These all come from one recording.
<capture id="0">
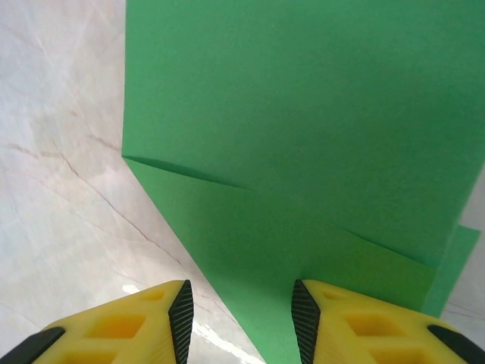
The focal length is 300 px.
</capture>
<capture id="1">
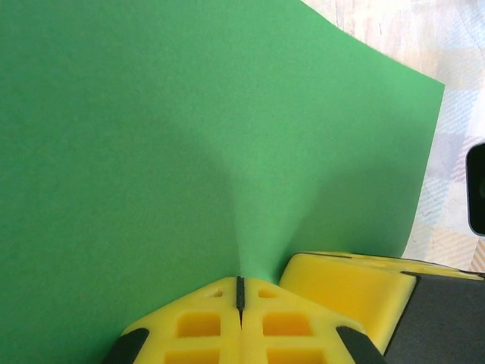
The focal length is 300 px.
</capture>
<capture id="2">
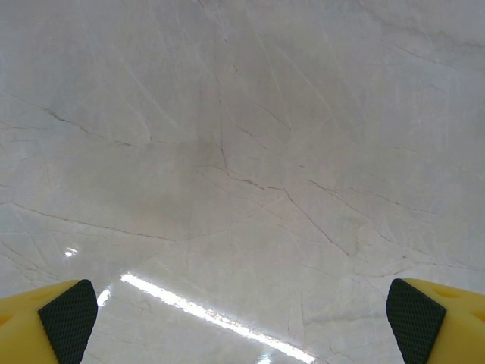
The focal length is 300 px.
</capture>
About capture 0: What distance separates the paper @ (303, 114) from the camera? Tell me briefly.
Roughly 8.0 centimetres from the viewpoint.

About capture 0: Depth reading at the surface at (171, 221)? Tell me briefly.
Maybe 10.1 centimetres.

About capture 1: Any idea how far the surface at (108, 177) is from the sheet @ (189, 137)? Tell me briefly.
Somewhere around 2.1 centimetres.

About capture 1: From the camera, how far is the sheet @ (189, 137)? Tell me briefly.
I'd say 7.4 centimetres.

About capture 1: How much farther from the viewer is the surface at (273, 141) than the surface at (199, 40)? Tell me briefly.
My estimate is 2.1 centimetres.

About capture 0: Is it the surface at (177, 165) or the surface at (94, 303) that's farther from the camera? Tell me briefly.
The surface at (94, 303) sits farther back.

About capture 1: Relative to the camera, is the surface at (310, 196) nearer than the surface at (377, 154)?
yep

